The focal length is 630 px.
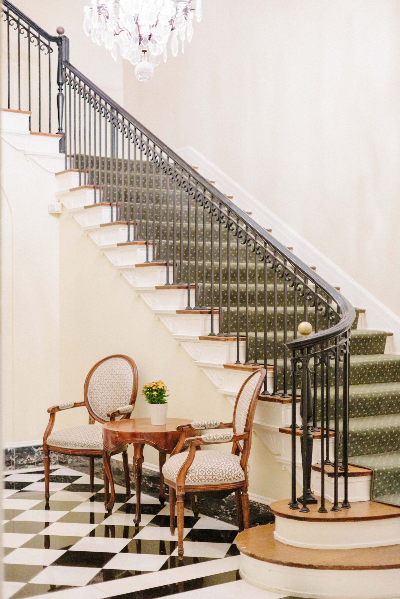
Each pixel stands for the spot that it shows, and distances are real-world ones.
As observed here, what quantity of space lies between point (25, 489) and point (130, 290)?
1851 millimetres

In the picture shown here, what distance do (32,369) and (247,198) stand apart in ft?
9.16

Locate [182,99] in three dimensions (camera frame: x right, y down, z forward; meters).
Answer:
(-0.22, -2.45, 7.66)

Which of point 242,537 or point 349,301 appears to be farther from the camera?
point 349,301

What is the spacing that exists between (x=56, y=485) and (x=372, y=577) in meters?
3.15

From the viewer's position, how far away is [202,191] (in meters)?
4.77

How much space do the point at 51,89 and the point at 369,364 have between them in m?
5.15

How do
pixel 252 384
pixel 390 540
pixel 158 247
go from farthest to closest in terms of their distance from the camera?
1. pixel 158 247
2. pixel 252 384
3. pixel 390 540

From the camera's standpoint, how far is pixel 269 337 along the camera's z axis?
4.53 metres

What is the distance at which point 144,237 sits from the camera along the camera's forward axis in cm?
529

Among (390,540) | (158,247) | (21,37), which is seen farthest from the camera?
(21,37)

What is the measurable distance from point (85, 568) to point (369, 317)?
3.01 metres

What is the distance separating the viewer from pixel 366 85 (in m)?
5.12

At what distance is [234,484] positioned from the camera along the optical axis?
3.68m

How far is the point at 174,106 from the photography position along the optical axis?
782 centimetres

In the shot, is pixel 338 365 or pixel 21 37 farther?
pixel 21 37

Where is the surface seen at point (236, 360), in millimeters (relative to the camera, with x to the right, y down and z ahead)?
(247, 412, 4215)

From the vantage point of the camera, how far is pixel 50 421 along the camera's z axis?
5.02 metres

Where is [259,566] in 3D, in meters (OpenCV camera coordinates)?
(0.30, 1.34, 3.13)

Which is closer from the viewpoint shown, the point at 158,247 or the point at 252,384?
the point at 252,384

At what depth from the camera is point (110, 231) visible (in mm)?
5426

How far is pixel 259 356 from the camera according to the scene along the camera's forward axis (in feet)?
14.7

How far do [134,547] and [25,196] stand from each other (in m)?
3.55
